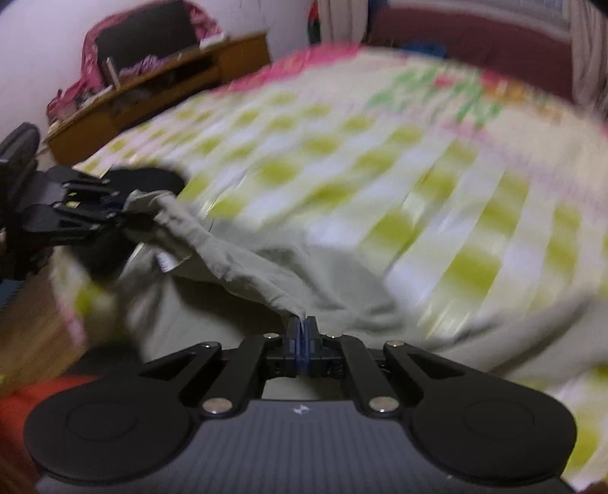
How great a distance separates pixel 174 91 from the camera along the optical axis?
116.2 centimetres

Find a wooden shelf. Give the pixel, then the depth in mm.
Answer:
(159,95), 1117 mm

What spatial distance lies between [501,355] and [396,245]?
17.4 cm

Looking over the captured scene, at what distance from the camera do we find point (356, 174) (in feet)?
1.35

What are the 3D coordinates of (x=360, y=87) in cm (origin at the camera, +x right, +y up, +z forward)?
(16.5, 47.2, 67.3)

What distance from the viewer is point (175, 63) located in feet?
3.63

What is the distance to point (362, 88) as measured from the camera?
66.6cm

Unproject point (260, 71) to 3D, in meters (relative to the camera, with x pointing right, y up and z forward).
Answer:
(-0.176, 0.792, 1.012)

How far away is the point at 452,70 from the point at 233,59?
45.08 inches

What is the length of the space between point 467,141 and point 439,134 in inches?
2.28

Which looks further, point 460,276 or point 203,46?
point 203,46

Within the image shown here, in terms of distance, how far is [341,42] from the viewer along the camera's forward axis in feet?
6.06

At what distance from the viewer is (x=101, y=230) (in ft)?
0.73

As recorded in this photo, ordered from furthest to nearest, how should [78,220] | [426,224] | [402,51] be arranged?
[402,51] → [426,224] → [78,220]

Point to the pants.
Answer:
(236, 262)

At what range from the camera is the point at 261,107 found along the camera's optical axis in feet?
1.96

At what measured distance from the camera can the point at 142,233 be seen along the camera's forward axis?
25.4cm

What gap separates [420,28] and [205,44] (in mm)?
1497
